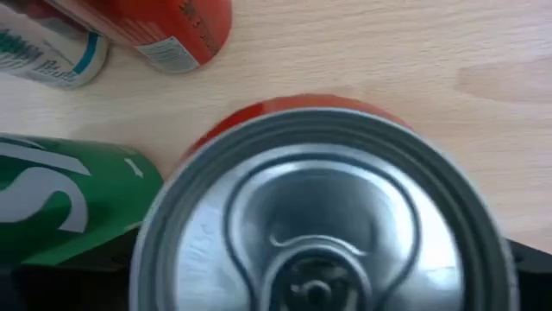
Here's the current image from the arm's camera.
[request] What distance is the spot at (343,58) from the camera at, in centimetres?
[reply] Close to 16.4 centimetres.
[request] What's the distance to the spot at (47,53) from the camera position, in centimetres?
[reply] Looks like 13.1 centimetres.
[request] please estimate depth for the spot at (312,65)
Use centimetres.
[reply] I'd estimate 16.5 centimetres.
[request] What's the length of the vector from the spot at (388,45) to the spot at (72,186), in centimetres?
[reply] ~16.9 centimetres
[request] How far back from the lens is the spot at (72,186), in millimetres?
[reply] The camera is 96 millimetres from the spot at (72,186).
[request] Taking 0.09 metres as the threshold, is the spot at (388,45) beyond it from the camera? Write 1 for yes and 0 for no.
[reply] 1
